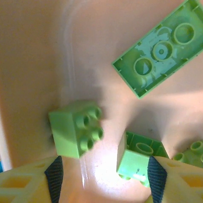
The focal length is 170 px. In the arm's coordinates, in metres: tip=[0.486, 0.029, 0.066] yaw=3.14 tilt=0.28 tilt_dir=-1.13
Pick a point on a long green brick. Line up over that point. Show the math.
Long green brick: pixel (166, 53)
Going straight down, the gripper lands at: (112, 133)
Offset right in the image ≈ 0.038 m
Offset up in the image ≈ 0.063 m
Image right, in the arm's axes = (cos(yaw), sin(yaw)) = (cos(3.14), sin(3.14)) = (-1.000, 0.002)
Image up, in the arm's axes = (-sin(yaw), cos(yaw)) = (-0.002, -1.000)
Move = offset right * image right + offset up * image up = 0.038 * (-1.000, 0.002) + 0.063 * (-0.002, -1.000) = (-0.038, -0.063) m
Goal = tip + move = (0.486, 0.029) + (-0.038, -0.063) = (0.448, -0.034) m
Distance to move = sqrt((-0.038)^2 + (-0.063)^2) = 0.074 m
Lined up to begin with (within 0.02 m)? 0.074 >= 0.02, so no
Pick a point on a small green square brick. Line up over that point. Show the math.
Small green square brick: pixel (75, 133)
Going straight down, the gripper lands at: (112, 133)
Offset right in the image ≈ -0.020 m
Offset up in the image ≈ 0.013 m
Image right, in the arm's axes = (cos(yaw), sin(yaw)) = (cos(3.14), sin(3.14)) = (-1.000, 0.002)
Image up, in the arm's axes = (-sin(yaw), cos(yaw)) = (-0.002, -1.000)
Move = offset right * image right + offset up * image up = -0.020 * (-1.000, 0.002) + 0.013 * (-0.002, -1.000) = (0.020, -0.013) m
Goal = tip + move = (0.486, 0.029) + (0.020, -0.013) = (0.506, 0.016) m
Distance to move = sqrt(0.020^2 + (-0.013)^2) = 0.024 m
Lined up to begin with (within 0.02 m)? 0.024 >= 0.02, so no
